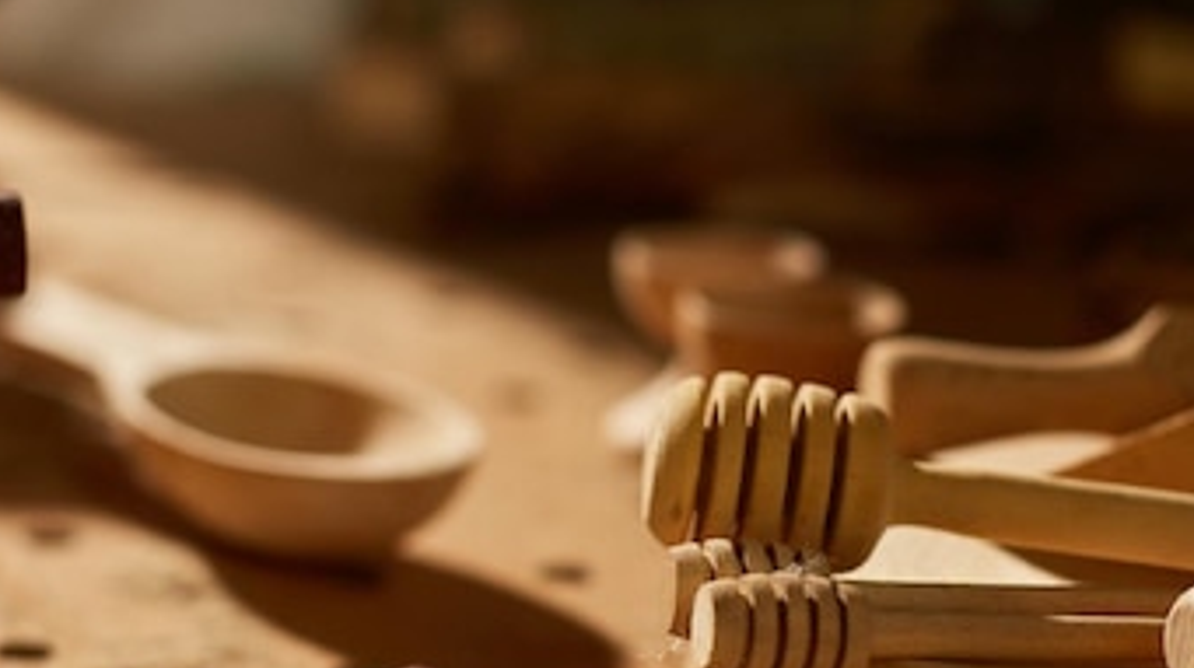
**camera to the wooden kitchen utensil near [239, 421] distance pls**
70.9 centimeters

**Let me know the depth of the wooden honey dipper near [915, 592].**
52.9 centimeters

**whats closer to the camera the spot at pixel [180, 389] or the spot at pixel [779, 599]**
the spot at pixel [779, 599]

